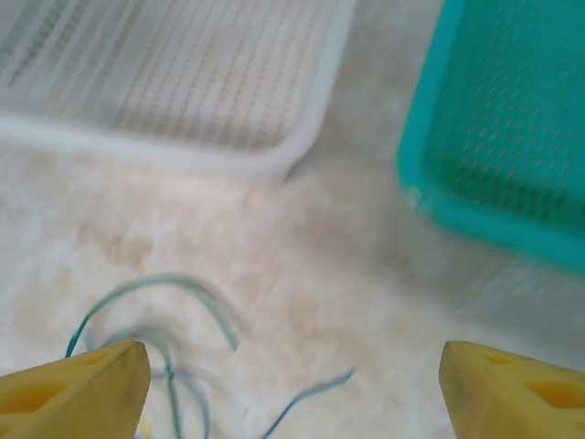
At what distance from the camera does pixel (280, 354) appear in meters? Answer: 0.257
the depth at pixel (350, 72) in meters? Answer: 0.328
Tell me the distance between the camera and pixel (263, 293). (Unit: meters) Answer: 0.273
Looking at this photo, what's the depth of pixel (18, 300) in meters? Answer: 0.296
Work out how far pixel (155, 283) is from the camera's viewpoint. (Unit: meters) Answer: 0.286
What's the depth of pixel (228, 400) in this frame in meters? Answer: 0.251
What's the depth of pixel (187, 134) in this frame in meters? Answer: 0.322
